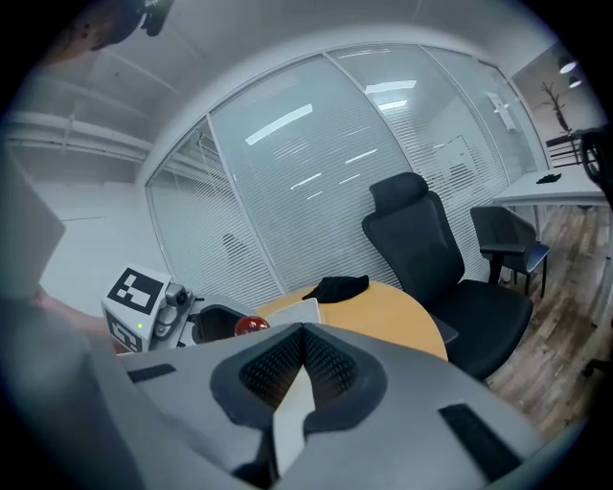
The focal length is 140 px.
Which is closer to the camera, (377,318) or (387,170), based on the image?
(377,318)

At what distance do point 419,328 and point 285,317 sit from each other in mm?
370

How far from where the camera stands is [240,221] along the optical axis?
0.871m

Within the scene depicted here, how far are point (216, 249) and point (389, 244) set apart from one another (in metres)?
1.072

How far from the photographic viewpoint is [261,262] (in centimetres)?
89.0

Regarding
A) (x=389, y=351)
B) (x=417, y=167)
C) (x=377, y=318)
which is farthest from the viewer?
(x=417, y=167)

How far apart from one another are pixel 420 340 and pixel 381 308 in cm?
16.5

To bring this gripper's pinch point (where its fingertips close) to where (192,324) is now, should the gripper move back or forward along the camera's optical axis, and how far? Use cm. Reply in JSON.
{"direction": "forward", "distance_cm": 3.6}

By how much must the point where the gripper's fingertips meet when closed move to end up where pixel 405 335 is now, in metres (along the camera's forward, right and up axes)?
(0.155, 0.230, -0.147)

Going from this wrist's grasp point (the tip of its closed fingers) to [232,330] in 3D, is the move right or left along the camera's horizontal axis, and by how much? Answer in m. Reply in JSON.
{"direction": "left", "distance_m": 0.109}

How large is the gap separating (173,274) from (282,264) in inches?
43.73

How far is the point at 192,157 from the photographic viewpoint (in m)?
0.866

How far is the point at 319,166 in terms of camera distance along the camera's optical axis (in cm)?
76.0

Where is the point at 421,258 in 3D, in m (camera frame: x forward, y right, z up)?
(0.601, 0.563, -0.056)

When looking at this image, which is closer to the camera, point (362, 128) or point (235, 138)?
point (362, 128)

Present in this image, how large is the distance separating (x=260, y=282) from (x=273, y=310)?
24.6 cm

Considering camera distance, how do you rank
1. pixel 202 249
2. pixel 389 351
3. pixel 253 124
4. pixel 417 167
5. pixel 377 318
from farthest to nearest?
pixel 202 249, pixel 253 124, pixel 417 167, pixel 377 318, pixel 389 351

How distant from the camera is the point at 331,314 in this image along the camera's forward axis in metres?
0.471

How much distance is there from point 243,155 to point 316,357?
1077 mm

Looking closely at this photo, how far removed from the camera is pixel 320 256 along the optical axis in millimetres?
835

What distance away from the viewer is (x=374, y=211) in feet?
2.180

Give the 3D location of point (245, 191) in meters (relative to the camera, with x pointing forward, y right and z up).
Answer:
(0.843, -0.389, 0.353)

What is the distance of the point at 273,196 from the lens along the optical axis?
2.702 feet

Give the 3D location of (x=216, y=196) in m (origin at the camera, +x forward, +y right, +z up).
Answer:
(0.873, -0.621, 0.351)

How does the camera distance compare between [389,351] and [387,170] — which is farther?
[387,170]

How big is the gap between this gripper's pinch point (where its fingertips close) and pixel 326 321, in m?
0.393

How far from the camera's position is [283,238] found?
0.853 m
